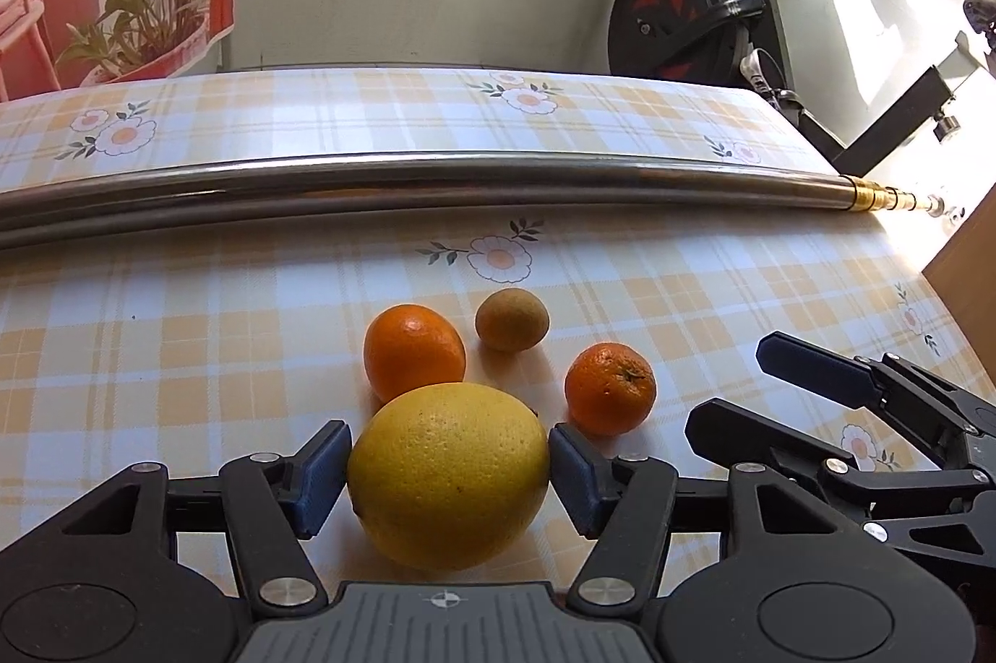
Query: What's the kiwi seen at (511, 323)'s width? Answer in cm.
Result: 2.8 cm
